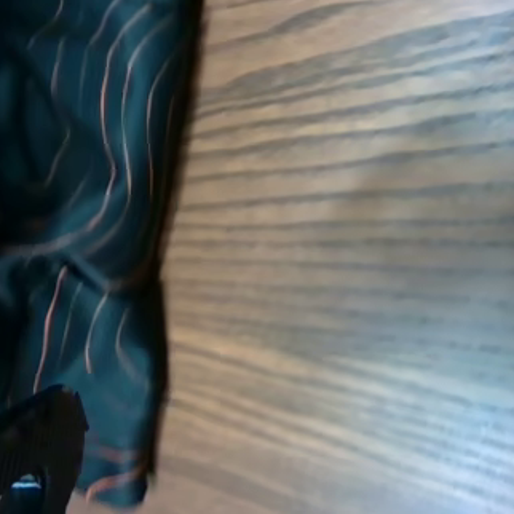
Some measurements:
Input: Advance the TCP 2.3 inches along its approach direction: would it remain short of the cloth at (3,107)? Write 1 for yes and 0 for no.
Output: 1
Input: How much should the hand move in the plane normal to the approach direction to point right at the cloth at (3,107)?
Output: 13.4 centimeters left, 2.7 centimeters up
